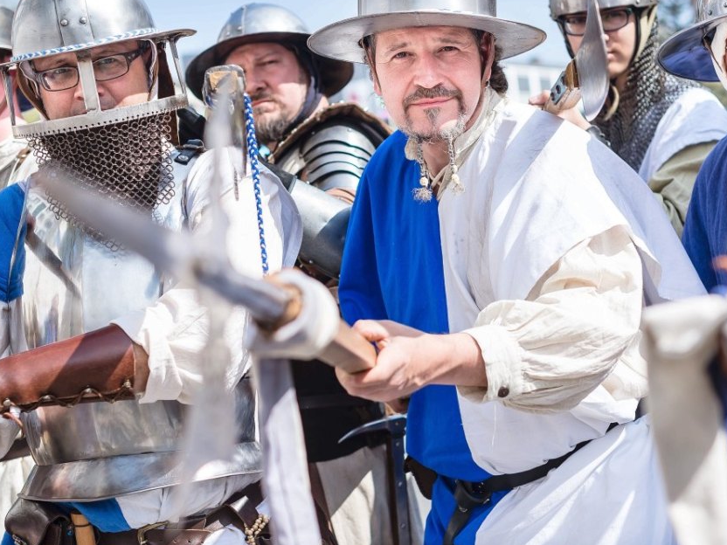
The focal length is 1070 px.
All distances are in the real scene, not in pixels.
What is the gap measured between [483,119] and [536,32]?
1.02 feet

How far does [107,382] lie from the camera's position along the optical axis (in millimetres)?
2416

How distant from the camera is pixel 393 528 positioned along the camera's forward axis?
4061 millimetres

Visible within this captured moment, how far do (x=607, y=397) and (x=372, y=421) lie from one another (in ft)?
5.22

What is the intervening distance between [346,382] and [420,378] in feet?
0.61

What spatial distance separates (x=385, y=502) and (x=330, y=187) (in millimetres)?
1226

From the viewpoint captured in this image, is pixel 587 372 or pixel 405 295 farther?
pixel 405 295

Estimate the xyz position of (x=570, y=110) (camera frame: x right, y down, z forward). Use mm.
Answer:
(614, -482, 3165)

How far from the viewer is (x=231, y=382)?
251 centimetres

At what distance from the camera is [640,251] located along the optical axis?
2571mm

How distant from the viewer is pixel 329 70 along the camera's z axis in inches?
200

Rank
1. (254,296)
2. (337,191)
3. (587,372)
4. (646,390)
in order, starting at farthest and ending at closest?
(337,191)
(646,390)
(587,372)
(254,296)

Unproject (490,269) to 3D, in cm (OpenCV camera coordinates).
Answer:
(31, -1, 263)

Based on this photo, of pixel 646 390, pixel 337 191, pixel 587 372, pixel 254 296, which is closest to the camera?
pixel 254 296

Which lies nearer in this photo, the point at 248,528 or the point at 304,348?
the point at 304,348

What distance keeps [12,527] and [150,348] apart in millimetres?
762

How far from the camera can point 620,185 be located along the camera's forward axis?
2688 millimetres

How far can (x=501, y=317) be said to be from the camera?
2318mm

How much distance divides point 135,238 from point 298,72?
3.73 m

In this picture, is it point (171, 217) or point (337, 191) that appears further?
point (337, 191)

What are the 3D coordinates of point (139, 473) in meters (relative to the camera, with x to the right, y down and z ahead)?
(-0.55, 0.50, 2.66)

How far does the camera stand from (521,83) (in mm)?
14999

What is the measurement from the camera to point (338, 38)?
10.2 ft
